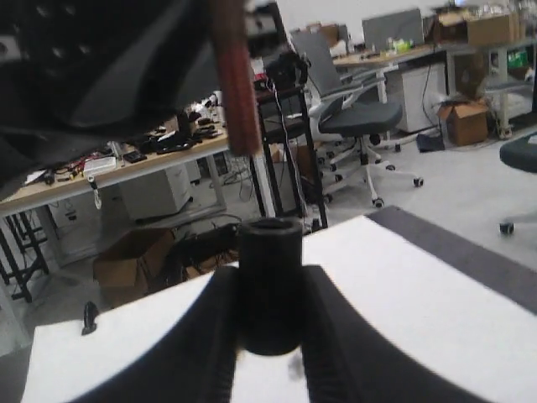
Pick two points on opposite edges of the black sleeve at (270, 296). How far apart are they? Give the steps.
True size ~ 3.6 cm
Edge pixels: (270, 217), (270, 355)
Size in pixels = 355 - 217 = 138 px
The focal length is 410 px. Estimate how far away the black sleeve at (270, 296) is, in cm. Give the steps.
Depth = focal length * true size / size in pixels = 410 * 3.6 / 138 = 10.7 cm
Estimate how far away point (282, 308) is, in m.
0.107
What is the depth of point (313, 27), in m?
4.006
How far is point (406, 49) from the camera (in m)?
3.360
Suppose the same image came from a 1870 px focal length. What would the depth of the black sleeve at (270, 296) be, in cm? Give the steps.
Depth = focal length * true size / size in pixels = 1870 * 3.6 / 138 = 48.8 cm
